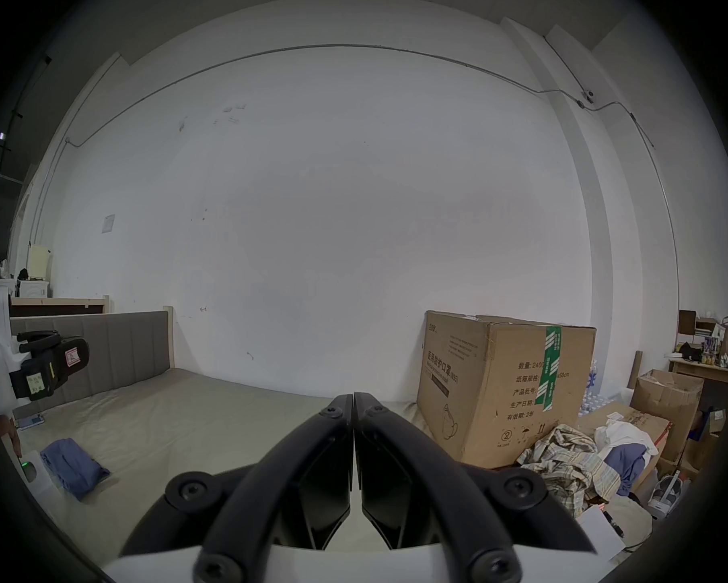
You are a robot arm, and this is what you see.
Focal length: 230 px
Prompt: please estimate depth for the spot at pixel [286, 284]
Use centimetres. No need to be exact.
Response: 115 cm

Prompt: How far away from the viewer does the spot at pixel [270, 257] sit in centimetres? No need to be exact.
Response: 115 cm

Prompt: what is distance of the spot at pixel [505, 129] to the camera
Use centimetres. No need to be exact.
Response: 120 cm

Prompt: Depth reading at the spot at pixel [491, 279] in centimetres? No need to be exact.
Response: 116 cm

